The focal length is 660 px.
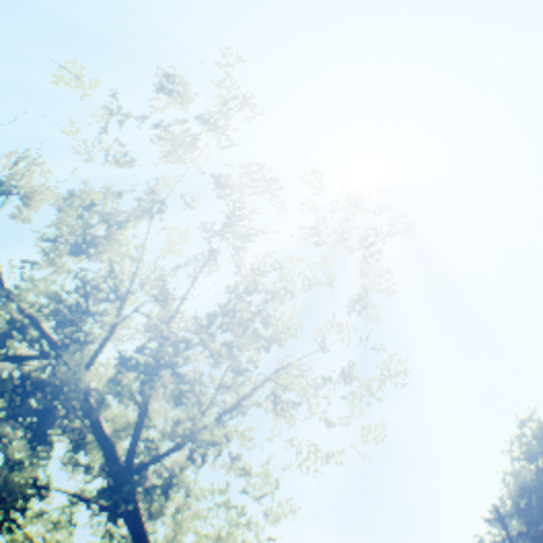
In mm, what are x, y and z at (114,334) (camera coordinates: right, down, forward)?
(-3966, 1539, 20011)

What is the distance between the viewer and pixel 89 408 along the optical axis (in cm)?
1911

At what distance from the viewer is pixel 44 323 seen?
2198 cm

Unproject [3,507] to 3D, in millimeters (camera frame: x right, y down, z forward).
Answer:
(-7559, 6823, 23586)

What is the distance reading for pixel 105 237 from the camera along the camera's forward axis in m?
18.6

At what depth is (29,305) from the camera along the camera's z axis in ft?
62.6

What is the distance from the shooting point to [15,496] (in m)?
22.5

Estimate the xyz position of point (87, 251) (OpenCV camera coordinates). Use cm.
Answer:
(-455, -69, 1915)

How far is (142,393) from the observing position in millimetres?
19413

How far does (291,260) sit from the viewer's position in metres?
20.8

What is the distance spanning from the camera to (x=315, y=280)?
2143 centimetres

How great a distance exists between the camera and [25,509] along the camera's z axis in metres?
24.6
